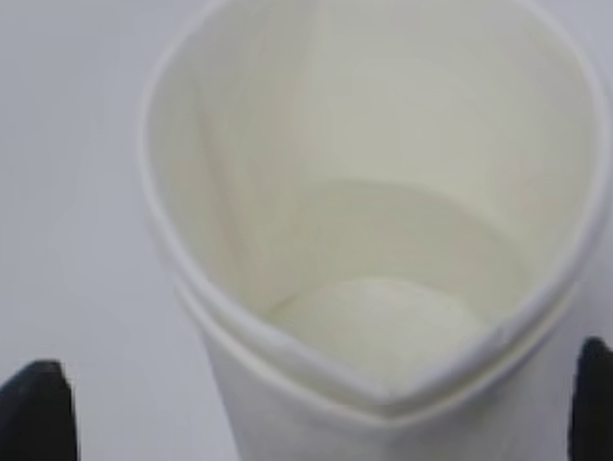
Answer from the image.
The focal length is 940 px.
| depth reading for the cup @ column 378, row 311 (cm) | 21.9 |
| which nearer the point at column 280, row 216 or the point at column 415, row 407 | point at column 415, row 407 |
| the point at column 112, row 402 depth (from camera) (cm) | 20.9 |
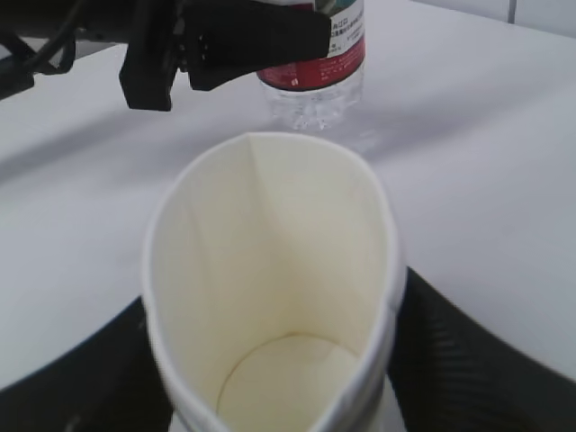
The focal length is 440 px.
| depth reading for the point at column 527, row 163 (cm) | 26.5 |
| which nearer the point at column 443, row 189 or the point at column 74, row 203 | point at column 443, row 189 |
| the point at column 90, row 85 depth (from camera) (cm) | 55.0 |
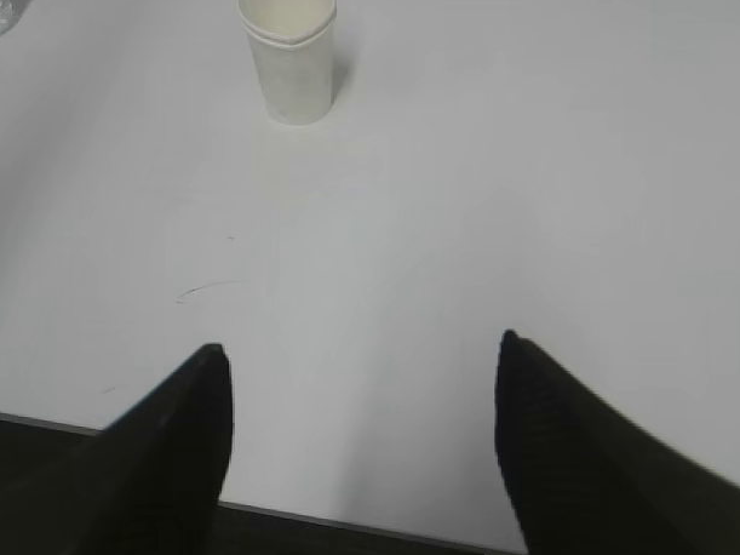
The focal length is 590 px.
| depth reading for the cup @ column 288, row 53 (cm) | 40.7 |
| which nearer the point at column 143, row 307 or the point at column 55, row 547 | point at column 55, row 547 |
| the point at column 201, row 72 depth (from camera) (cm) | 49.6 |
